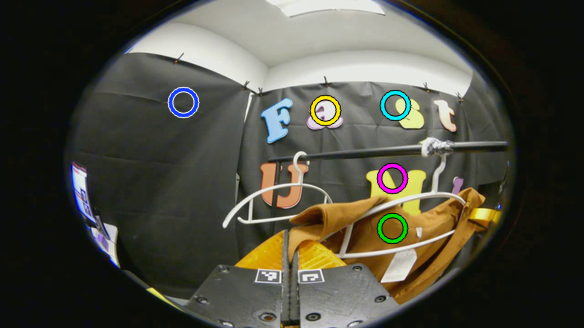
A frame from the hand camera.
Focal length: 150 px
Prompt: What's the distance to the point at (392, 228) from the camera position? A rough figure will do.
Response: Maybe 6 in.

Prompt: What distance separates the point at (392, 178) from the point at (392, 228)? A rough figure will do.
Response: Best guess: 23 in.

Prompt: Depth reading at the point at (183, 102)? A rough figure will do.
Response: Its depth is about 22 in.

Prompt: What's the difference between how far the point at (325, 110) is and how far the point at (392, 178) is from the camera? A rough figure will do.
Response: The gap is 9 in.

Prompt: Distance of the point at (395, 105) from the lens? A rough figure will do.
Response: Approximately 25 in.

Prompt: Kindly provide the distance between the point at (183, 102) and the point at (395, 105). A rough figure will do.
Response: It's about 47 in.

